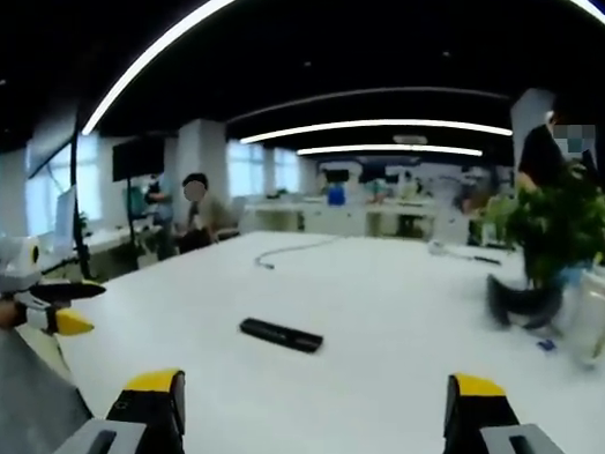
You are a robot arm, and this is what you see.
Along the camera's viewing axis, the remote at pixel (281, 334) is 0.361 meters out.
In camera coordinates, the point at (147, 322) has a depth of 0.408 meters.
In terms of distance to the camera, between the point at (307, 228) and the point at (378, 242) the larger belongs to the point at (307, 228).
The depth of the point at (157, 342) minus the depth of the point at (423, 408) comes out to 0.148 meters.
